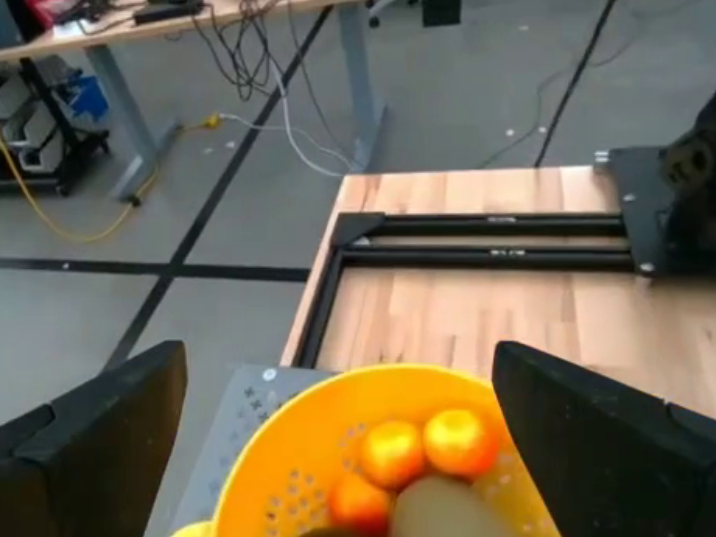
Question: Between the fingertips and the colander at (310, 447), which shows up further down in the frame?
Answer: the colander at (310, 447)

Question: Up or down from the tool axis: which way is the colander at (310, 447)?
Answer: down

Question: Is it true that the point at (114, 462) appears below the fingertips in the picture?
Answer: yes

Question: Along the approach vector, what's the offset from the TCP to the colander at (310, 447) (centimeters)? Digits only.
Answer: 10.7

